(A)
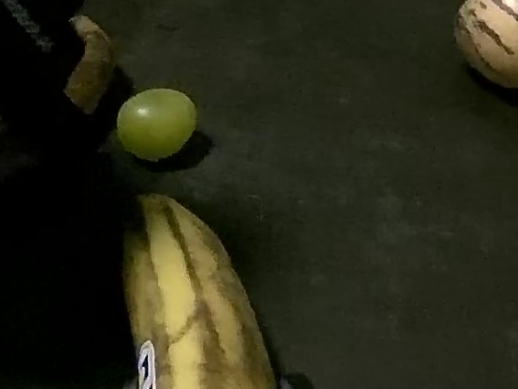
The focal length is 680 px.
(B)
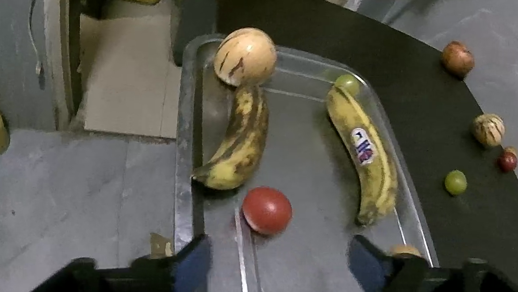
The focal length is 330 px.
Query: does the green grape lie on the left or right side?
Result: right
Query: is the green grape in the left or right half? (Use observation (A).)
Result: left
